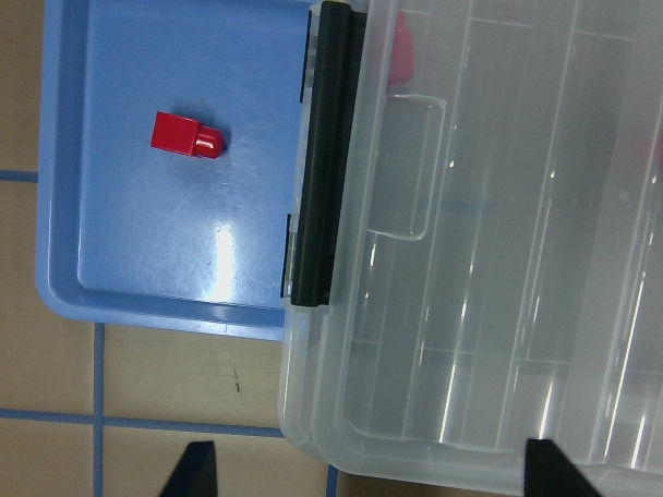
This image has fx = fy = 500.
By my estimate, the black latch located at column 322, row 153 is 29.7 centimetres from the camera.
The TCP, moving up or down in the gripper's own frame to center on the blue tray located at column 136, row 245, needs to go 4.1 centimetres up.
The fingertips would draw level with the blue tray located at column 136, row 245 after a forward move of 32.5 centimetres.
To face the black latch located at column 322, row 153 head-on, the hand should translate 2.0 centimetres to the left and 10.8 centimetres up.
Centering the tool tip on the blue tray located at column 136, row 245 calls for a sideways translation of 20.0 centimetres to the left.
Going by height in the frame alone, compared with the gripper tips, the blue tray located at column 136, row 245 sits higher.
